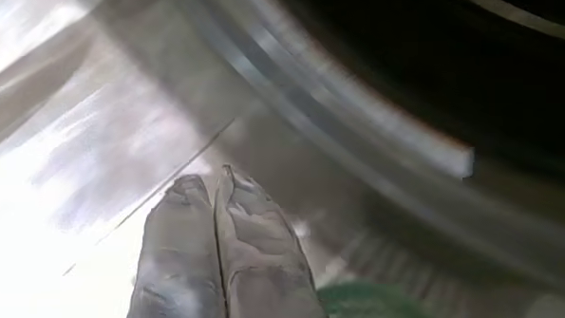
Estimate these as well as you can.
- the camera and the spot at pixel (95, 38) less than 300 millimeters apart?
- no
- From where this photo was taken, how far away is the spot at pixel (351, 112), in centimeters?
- 45.2 centimeters
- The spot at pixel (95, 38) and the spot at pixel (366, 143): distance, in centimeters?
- 48.0 centimeters
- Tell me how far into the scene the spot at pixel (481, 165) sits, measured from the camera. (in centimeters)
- 42.8 centimeters
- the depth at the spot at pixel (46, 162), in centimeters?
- 75.4 centimeters
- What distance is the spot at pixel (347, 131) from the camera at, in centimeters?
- 46.1 centimeters
